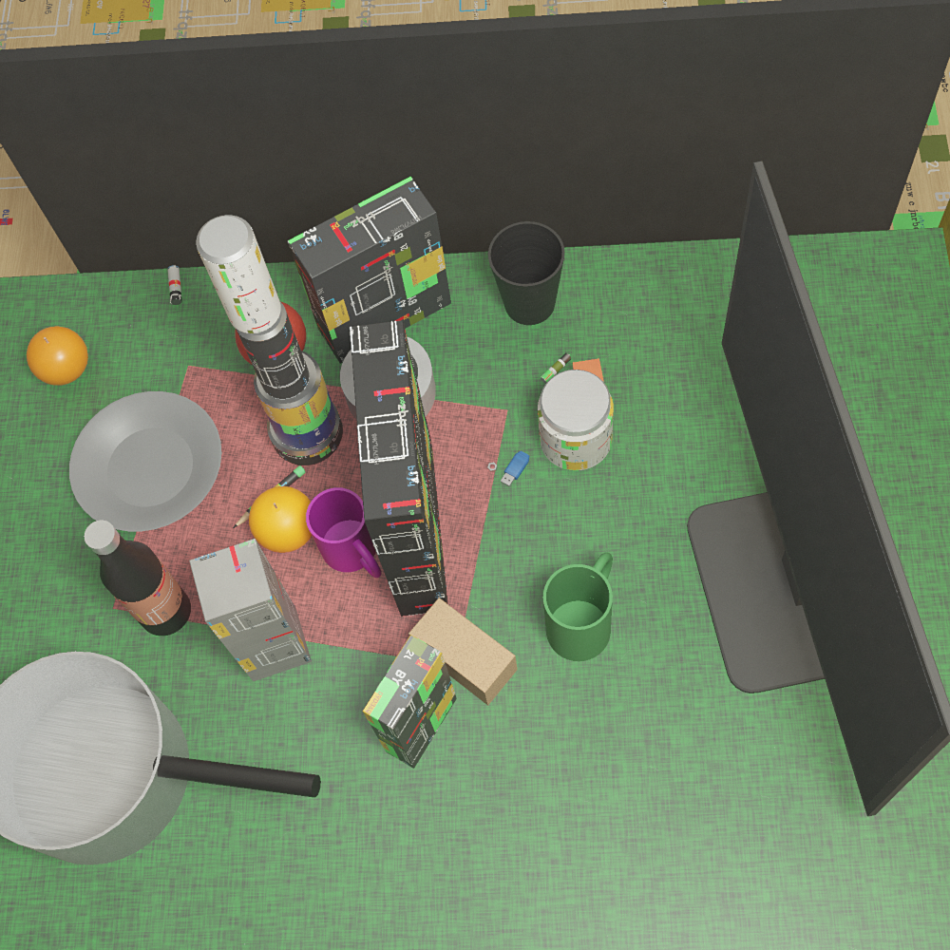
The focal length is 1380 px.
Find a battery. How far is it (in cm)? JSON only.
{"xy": [556, 368], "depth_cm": 164.1}
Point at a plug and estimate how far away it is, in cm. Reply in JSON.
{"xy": [515, 467], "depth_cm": 159.3}
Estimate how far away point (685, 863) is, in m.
1.407
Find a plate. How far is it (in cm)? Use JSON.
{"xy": [145, 461], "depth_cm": 163.6}
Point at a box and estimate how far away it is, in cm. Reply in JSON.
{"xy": [397, 466], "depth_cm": 130.1}
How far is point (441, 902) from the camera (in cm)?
140.9
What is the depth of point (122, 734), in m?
1.501
